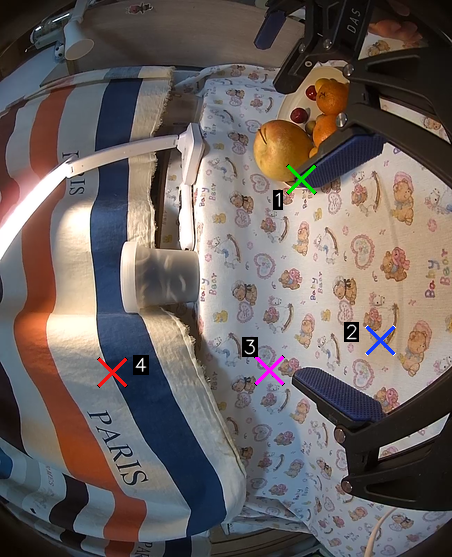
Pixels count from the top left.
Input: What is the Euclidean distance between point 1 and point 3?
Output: Roughly 0.273 metres
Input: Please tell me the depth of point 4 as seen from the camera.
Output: Roughly 0.207 metres
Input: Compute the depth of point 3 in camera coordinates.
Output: Roughly 0.293 metres
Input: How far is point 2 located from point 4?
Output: Roughly 0.295 metres
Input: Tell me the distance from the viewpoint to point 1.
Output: Roughly 0.094 metres
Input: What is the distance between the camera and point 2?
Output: Roughly 0.167 metres
